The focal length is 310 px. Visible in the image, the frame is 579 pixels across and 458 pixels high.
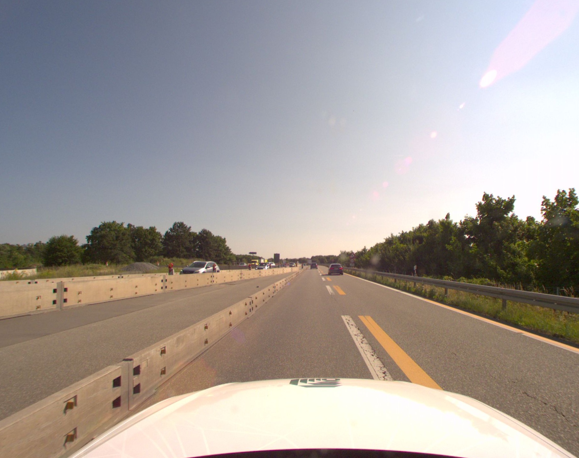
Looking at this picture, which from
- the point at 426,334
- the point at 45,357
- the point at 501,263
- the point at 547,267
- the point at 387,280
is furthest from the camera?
the point at 387,280

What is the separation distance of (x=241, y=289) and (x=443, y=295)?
11.0m

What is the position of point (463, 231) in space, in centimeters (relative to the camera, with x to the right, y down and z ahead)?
(1302, 21, 2232)

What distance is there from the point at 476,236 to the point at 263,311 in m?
18.0

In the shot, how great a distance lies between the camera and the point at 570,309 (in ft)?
19.6

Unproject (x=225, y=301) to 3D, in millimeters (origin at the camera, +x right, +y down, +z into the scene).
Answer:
(-2470, 2830, 12099)

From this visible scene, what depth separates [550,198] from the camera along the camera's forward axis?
44.6 ft

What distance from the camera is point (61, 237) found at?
8426 centimetres

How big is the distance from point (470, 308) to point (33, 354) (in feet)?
36.0

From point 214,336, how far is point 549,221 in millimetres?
14921

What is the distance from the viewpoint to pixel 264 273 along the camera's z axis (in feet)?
115

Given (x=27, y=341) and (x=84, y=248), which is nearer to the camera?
(x=27, y=341)

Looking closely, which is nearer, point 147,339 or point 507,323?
point 147,339

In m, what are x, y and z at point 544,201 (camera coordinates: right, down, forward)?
(11.82, -1.23, 13.70)

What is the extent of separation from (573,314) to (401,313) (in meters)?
3.93

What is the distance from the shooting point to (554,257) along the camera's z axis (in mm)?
12196

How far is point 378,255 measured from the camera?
4557cm

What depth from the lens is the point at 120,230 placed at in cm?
7846

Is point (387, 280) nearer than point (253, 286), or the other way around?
point (253, 286)

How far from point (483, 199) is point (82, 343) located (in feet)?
79.3

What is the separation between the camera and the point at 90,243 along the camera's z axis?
7679 cm

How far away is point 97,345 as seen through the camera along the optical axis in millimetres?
5821

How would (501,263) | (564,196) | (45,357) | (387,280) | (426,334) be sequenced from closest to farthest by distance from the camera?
1. (45,357)
2. (426,334)
3. (564,196)
4. (501,263)
5. (387,280)
